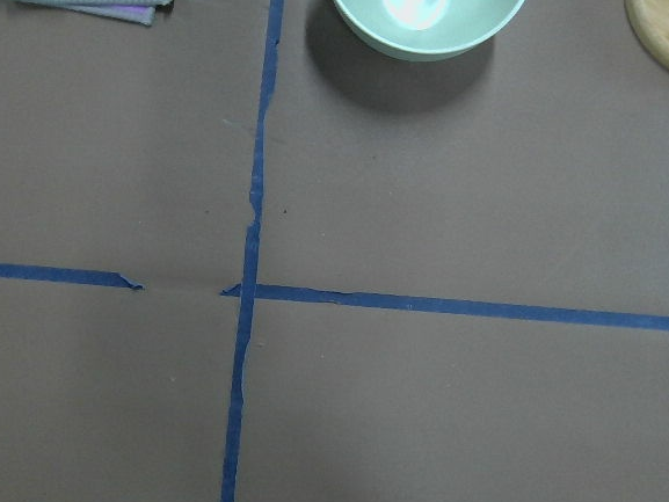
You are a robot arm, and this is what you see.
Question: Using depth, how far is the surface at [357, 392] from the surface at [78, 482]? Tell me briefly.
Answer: About 7.9 in, straight-line.

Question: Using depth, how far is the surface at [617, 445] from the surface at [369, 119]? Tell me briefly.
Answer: About 11.3 in, straight-line.

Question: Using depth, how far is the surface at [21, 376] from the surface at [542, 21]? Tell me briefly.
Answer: About 17.6 in, straight-line.

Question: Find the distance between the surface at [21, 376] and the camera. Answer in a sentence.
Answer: It's 14.4 in away.

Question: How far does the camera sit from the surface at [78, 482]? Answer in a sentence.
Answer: I'd estimate 14.2 in.

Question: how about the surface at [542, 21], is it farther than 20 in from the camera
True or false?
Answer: False.

